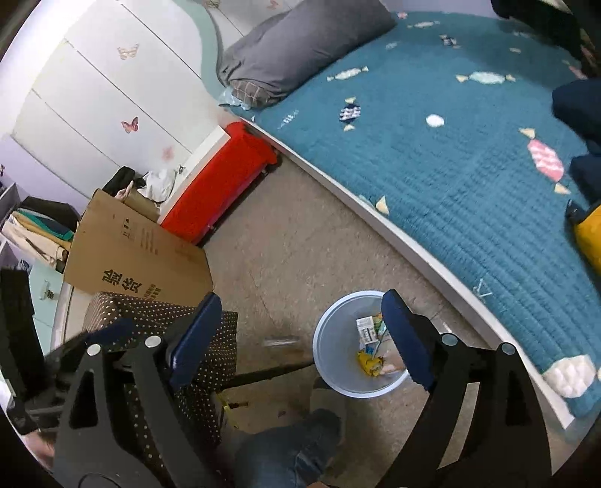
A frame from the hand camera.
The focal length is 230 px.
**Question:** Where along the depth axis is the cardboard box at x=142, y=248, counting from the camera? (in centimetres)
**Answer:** 92.7 cm

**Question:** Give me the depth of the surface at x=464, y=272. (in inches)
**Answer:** 10.2 in

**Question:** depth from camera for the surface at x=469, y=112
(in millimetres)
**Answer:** 343 mm

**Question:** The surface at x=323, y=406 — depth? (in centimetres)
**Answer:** 56.4 cm

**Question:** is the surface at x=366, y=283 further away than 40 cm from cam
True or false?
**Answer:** true

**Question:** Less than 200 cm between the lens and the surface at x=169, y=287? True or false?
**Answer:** true

